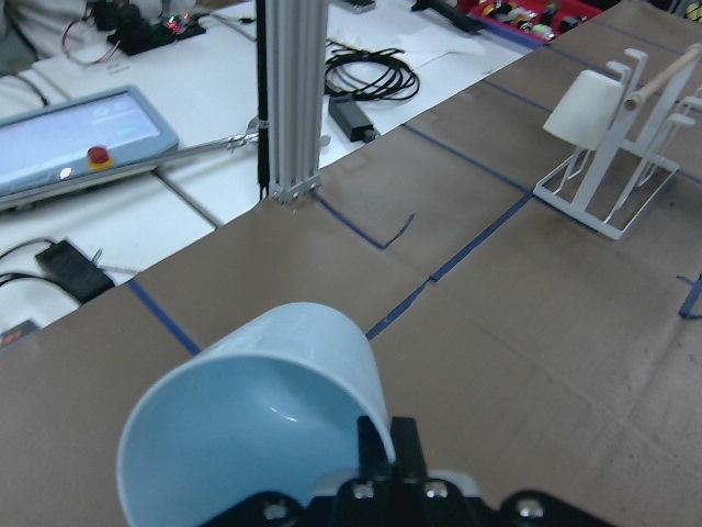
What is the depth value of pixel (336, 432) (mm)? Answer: That's 204 millimeters.
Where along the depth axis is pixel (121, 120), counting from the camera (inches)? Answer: Maybe 32.9 inches.
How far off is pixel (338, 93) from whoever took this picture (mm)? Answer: Close to 1002 millimeters.
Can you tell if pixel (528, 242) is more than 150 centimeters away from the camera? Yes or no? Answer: no
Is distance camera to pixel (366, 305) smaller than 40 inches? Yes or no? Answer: yes
